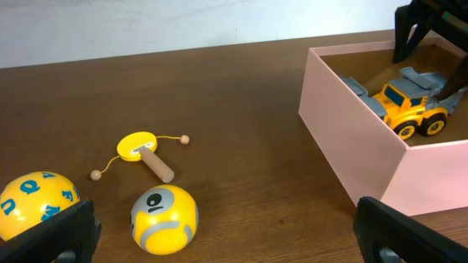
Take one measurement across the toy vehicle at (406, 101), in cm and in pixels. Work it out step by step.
Actual size ≈ 8.5 cm
Edges: (402, 68), (412, 135)
Size in pixels = √((412 − 402)² + (135 − 68)²) = 68 px
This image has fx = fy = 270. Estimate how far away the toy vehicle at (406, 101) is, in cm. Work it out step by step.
Distance from the camera = focal length × actual size / size in pixels = 270 × 8.5 / 68 = 33.8 cm
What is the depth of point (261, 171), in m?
0.317
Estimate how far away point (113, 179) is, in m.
0.312
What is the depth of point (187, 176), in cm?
31.4
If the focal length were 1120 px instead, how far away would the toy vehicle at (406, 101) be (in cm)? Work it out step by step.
Distance from the camera = focal length × actual size / size in pixels = 1120 × 8.5 / 68 = 140.0 cm
